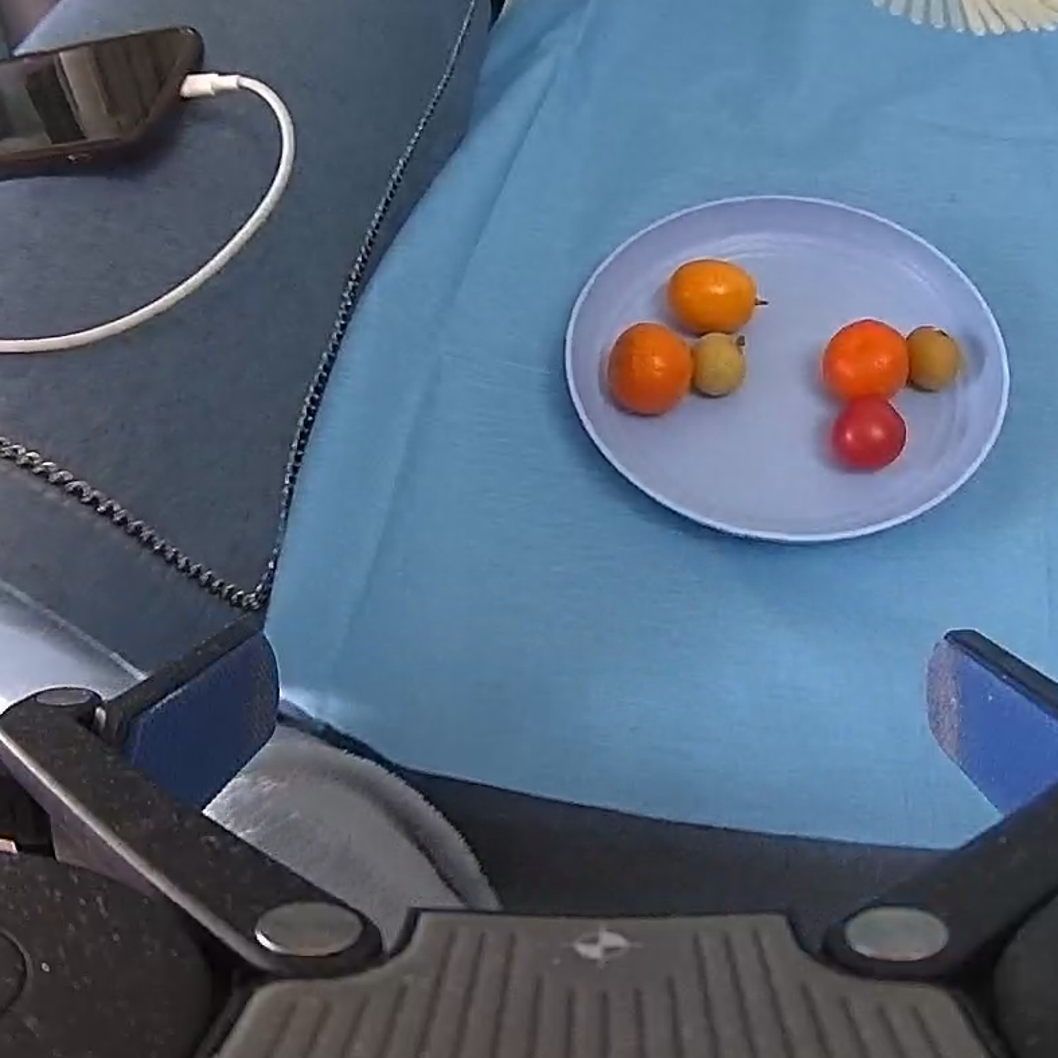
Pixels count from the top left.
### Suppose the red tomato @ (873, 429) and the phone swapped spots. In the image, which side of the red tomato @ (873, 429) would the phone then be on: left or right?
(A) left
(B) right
(B) right

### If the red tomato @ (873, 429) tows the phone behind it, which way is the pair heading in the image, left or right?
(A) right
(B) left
(A) right

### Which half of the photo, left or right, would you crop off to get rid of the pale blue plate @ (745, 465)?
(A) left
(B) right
(B) right

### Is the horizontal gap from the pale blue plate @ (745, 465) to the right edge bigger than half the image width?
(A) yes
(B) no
(B) no

